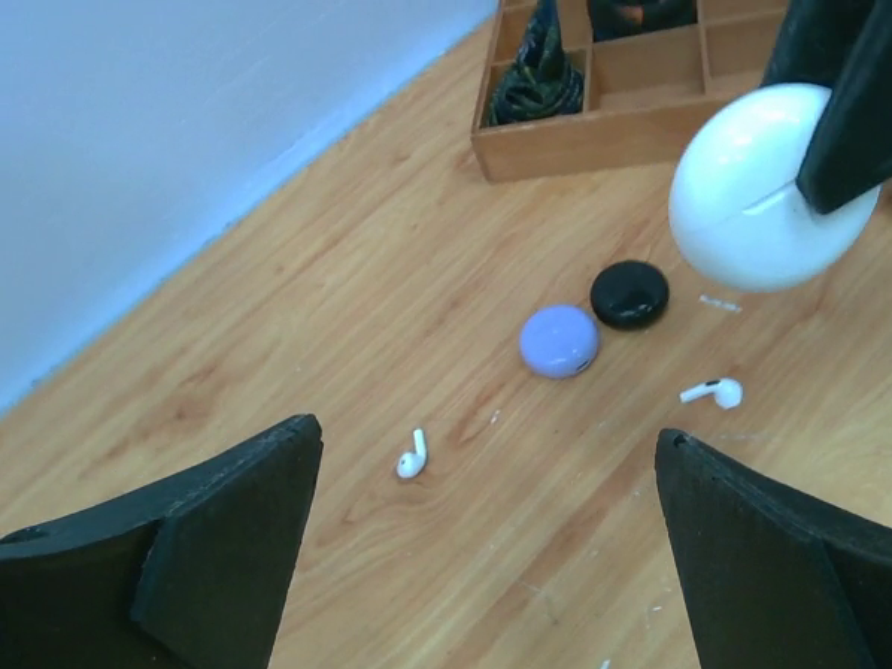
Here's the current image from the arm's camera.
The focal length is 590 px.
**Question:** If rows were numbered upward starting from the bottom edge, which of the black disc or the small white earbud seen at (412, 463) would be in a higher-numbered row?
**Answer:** the black disc

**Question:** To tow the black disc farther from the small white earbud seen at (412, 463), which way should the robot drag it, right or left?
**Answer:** right

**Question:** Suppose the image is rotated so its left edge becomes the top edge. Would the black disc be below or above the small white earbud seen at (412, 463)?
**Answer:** below

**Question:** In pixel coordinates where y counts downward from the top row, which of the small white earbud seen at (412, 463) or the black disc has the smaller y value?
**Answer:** the black disc

